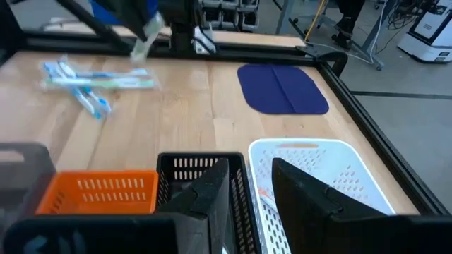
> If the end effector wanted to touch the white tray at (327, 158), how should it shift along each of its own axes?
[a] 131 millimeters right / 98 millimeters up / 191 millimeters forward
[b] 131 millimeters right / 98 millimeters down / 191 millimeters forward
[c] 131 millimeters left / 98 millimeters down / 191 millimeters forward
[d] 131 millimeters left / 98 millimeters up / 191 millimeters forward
[b]
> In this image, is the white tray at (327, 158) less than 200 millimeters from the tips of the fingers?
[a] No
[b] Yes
[a]
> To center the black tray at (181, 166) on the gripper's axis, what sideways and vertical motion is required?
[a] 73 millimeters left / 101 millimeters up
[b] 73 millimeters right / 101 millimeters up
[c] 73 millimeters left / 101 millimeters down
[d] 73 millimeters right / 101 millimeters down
[c]
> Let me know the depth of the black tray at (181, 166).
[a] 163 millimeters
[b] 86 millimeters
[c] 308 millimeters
[c]
